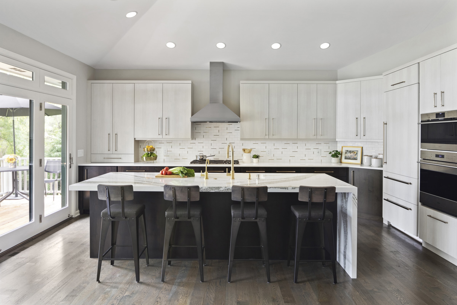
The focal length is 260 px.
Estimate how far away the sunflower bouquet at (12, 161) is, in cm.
328.5
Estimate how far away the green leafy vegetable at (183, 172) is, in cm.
315.8
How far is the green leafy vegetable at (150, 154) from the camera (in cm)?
496.5
